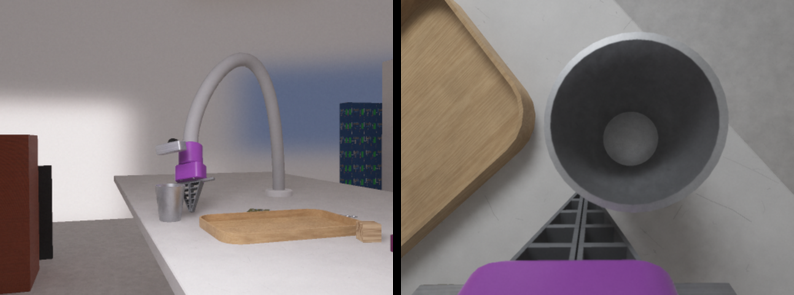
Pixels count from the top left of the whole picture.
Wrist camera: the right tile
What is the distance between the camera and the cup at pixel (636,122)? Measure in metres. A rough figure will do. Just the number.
0.15
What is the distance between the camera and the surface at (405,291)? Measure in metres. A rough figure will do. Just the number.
0.19
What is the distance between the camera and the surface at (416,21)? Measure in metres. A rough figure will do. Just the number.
0.20
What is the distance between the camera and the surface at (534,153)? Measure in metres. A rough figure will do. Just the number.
0.17
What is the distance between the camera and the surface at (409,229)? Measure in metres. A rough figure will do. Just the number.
0.19
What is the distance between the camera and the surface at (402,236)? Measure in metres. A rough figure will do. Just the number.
0.19
